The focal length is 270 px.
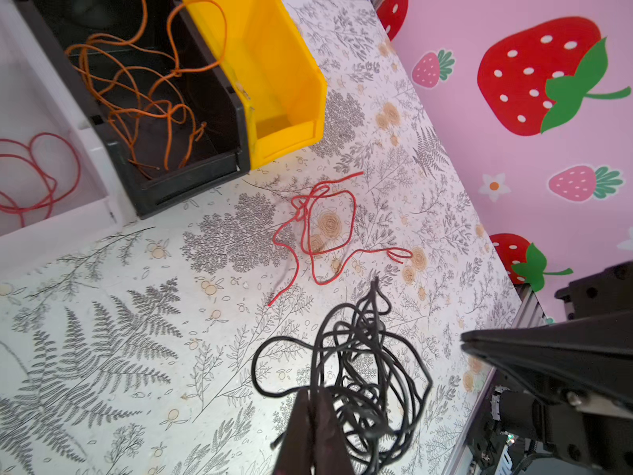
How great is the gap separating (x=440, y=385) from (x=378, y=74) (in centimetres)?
53.3

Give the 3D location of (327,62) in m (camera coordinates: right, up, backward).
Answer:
(0.018, 0.275, -0.463)

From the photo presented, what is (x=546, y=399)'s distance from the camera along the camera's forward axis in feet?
0.499

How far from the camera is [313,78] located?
33.0cm

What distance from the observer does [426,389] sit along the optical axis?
1.223 feet

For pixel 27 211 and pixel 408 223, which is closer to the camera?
pixel 27 211

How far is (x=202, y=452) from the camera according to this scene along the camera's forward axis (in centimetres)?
23.7

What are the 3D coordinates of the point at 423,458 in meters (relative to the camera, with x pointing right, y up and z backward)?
(0.151, -0.289, -0.361)

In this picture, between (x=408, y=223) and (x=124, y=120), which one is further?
(x=408, y=223)

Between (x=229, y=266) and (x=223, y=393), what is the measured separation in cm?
12.0

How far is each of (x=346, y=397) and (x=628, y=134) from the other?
0.639 meters

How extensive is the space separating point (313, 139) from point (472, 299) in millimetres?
413

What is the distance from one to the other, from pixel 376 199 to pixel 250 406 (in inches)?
12.90

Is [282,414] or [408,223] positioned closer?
[282,414]

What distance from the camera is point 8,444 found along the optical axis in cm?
18.1

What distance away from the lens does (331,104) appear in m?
0.443

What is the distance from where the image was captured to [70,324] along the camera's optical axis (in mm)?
214

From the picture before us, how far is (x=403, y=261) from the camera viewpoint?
43.8 centimetres

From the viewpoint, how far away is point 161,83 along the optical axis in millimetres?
300

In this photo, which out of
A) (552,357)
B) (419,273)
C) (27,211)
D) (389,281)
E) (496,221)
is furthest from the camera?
(496,221)

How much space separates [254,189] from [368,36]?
1.404 ft

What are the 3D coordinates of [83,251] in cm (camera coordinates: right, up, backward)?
(-20.4, -1.1, -23.1)

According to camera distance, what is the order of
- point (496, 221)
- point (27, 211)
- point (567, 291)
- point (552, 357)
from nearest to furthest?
point (552, 357), point (567, 291), point (27, 211), point (496, 221)
